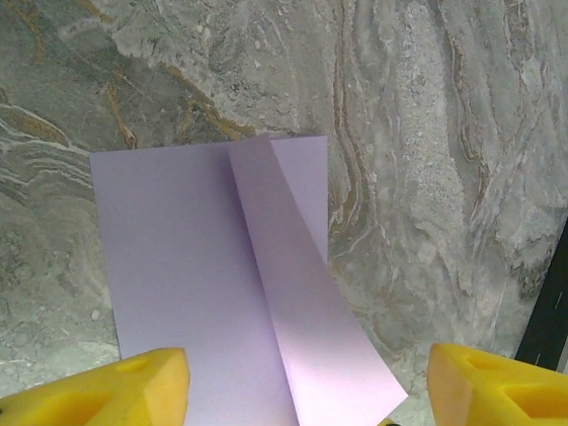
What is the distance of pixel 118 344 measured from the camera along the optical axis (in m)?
0.130

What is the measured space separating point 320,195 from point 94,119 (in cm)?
9.9

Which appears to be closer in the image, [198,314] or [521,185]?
[198,314]

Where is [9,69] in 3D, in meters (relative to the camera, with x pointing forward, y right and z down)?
(0.101, -0.068, -0.036)

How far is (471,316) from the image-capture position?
32.8 cm

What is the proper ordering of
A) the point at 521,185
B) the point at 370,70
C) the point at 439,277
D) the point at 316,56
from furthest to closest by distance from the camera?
the point at 521,185 → the point at 439,277 → the point at 370,70 → the point at 316,56

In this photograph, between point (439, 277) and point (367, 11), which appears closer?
point (367, 11)

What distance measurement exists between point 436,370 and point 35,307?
10.7 centimetres

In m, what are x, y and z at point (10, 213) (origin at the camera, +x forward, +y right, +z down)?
(0.106, -0.071, 0.000)

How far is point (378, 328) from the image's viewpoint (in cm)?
23.3

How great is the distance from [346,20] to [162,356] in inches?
6.20

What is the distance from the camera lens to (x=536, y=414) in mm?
69

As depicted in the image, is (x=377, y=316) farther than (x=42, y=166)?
Yes

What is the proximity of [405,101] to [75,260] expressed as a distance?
178 mm

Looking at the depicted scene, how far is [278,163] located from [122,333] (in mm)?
81

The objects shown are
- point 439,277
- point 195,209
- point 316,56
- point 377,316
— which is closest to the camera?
point 195,209

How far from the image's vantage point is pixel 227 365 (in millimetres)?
161

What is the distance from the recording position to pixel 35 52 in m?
0.104

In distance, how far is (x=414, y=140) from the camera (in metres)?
0.227

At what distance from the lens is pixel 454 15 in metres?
0.236

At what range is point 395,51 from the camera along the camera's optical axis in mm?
203

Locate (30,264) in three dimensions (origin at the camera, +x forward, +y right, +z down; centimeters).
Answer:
(11.1, -6.9, 1.4)

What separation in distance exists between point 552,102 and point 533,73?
0.235 ft
